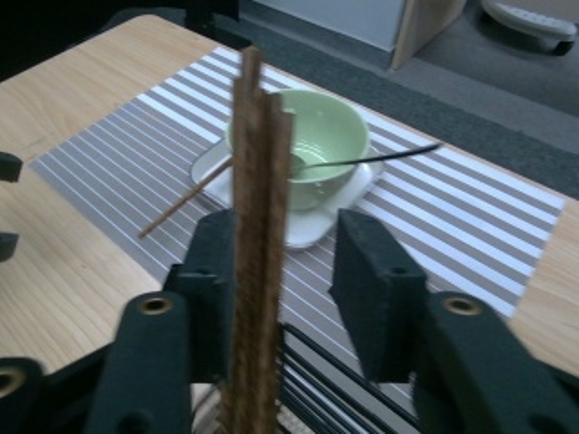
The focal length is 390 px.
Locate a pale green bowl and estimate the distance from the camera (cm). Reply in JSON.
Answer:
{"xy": [313, 147], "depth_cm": 38.9}

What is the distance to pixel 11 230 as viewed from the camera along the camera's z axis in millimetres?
344

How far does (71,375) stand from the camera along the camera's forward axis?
58 millimetres

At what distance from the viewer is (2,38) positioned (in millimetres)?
1260

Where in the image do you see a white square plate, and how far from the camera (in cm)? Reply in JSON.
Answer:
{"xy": [322, 217], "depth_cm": 36.1}

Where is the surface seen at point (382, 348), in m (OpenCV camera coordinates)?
(0.018, 0.025, 0.077)

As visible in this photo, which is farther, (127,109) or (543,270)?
(127,109)

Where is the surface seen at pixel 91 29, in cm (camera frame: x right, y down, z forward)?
(-79.6, -75.4, 150.1)

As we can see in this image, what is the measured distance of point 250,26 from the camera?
1.78m

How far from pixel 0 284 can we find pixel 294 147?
11.47 inches

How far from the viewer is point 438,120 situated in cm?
139.2

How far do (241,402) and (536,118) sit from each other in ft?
5.16

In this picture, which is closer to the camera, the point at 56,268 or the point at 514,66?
the point at 56,268

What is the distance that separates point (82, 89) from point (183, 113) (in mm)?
149

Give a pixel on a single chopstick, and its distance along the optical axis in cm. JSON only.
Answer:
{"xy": [181, 201], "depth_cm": 34.0}

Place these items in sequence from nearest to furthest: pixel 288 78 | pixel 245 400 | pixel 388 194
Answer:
1. pixel 245 400
2. pixel 388 194
3. pixel 288 78

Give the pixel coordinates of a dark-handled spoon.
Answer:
[377, 158]

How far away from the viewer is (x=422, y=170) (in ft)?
1.34

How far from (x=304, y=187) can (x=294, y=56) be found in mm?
1466

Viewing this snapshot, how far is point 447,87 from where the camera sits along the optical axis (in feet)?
4.96

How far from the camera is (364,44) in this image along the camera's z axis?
1577 mm

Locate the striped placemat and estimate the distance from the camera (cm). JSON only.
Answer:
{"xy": [132, 152], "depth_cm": 41.0}
